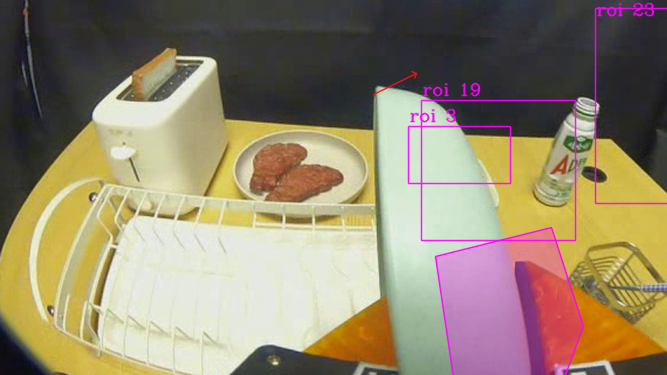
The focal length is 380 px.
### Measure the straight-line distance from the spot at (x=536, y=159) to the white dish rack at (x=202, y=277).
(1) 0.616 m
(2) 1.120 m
1

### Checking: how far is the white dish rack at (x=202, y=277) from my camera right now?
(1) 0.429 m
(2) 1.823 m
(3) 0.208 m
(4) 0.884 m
1

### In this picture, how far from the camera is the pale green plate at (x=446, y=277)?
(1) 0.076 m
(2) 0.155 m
1

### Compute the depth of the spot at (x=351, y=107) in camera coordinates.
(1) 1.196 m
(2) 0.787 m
2

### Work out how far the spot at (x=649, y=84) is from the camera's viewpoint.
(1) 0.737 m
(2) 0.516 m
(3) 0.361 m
1

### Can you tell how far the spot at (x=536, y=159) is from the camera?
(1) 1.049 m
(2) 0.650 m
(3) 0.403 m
2

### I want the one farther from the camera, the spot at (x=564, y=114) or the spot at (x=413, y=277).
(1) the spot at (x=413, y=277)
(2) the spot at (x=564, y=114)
2

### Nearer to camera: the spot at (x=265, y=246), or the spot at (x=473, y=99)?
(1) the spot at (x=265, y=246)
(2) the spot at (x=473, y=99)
1

